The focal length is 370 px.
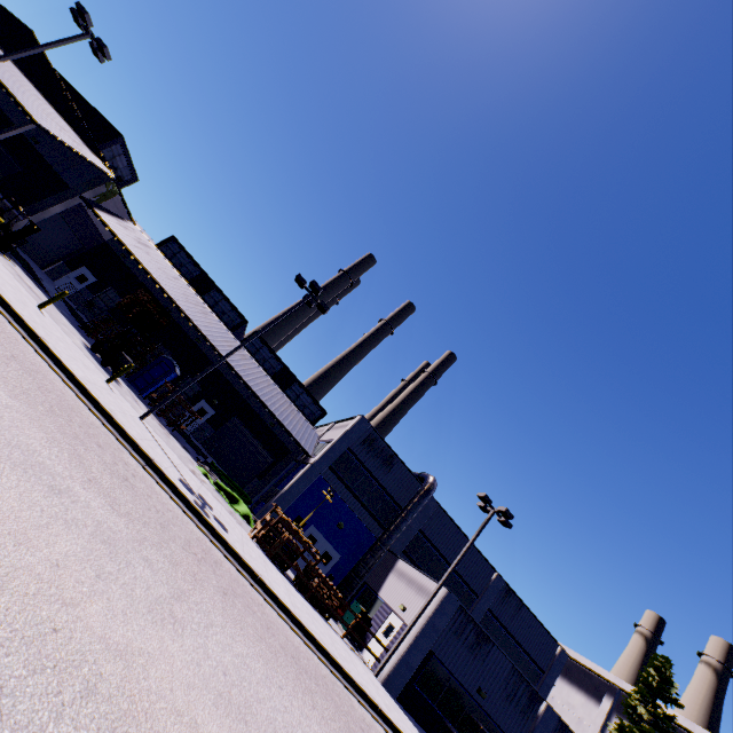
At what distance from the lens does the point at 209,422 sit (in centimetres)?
3034

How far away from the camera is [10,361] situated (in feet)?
27.0

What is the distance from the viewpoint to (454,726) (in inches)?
682

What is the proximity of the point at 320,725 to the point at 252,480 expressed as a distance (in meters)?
24.7

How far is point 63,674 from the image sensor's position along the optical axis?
3217mm

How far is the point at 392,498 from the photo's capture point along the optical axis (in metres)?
26.7

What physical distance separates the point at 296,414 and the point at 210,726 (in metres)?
27.5

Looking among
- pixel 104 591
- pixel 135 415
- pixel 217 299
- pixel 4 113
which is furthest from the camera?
pixel 217 299

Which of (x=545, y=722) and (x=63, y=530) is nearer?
(x=63, y=530)

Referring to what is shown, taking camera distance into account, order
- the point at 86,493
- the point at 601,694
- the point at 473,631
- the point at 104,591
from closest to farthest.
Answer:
the point at 104,591, the point at 86,493, the point at 473,631, the point at 601,694

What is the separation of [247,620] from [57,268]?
32.7 meters

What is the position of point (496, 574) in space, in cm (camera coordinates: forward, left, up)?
(2800, -993, -1588)

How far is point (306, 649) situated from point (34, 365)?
1105 centimetres

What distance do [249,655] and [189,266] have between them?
116 ft

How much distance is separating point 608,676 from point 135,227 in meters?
67.6

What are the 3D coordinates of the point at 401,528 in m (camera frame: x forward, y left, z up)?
(25.20, -2.40, -11.14)

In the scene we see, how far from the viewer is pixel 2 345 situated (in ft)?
28.2

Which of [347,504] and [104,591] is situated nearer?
[104,591]

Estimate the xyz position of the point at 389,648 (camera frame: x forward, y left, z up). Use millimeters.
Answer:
(18031, -1155, -13890)

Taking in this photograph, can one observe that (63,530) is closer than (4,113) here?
Yes

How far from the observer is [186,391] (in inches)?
1196

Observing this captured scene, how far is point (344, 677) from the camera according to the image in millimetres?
11984

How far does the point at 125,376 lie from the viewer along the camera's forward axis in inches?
971
